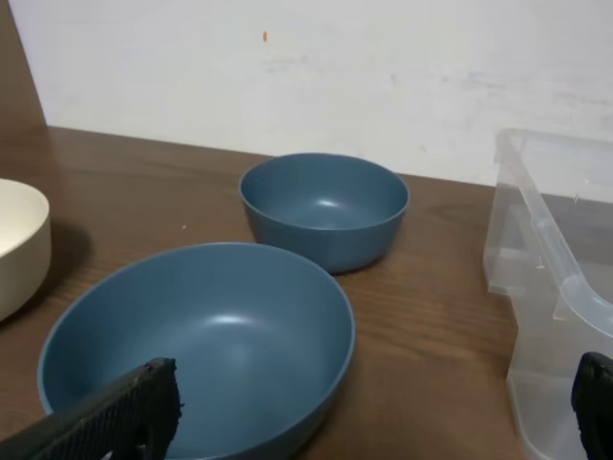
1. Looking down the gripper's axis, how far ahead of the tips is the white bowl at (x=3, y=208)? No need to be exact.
25 cm
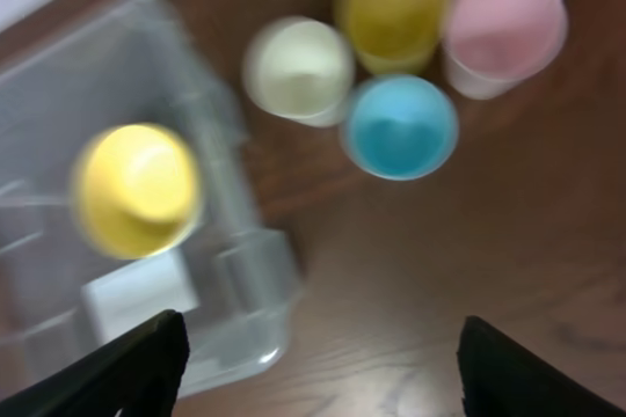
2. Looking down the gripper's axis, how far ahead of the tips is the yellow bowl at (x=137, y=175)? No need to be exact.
28 cm
